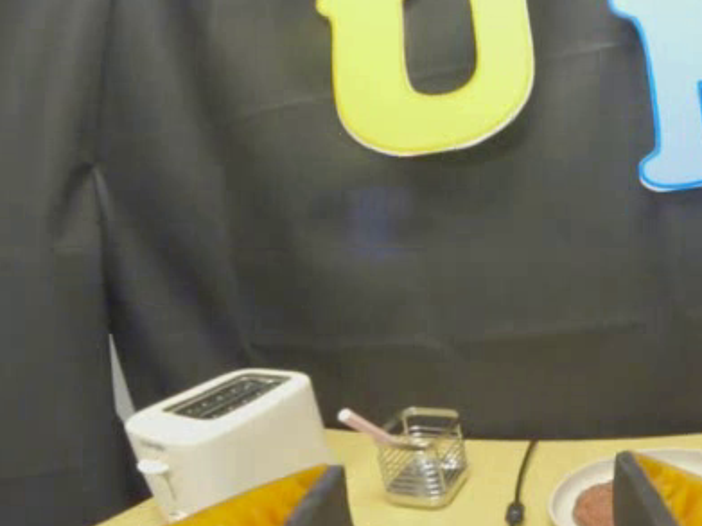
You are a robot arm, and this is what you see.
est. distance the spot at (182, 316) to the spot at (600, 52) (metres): 0.848
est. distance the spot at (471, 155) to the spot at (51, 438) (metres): 0.912
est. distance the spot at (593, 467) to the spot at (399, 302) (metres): 0.380
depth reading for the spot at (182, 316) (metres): 1.022
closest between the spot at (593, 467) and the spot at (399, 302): spot at (593, 467)
